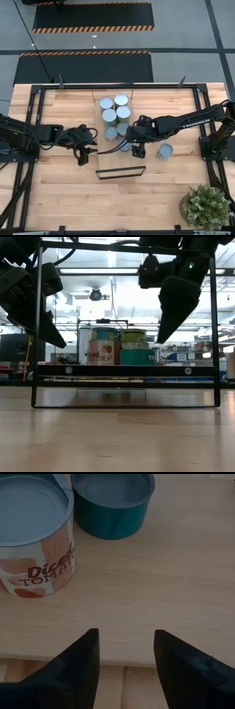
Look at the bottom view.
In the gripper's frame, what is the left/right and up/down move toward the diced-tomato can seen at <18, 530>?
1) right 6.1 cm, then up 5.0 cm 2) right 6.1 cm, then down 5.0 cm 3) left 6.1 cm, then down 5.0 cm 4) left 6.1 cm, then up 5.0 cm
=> 4
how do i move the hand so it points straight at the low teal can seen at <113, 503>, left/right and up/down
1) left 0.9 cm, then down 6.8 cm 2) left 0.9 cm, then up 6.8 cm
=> 2
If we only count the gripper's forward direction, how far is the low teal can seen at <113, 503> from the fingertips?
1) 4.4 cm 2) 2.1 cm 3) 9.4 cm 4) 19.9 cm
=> 3
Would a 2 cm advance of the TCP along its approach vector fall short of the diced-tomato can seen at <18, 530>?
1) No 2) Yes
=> 2
